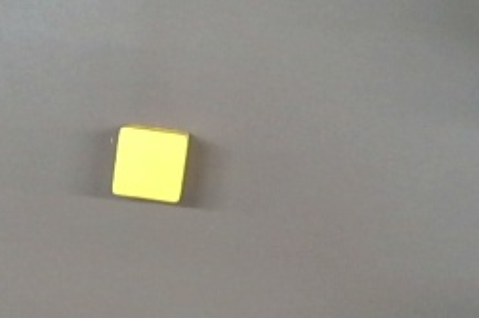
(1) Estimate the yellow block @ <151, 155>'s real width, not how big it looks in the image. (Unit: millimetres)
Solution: Around 50 mm
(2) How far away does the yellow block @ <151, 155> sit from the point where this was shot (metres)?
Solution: Around 0.540 m
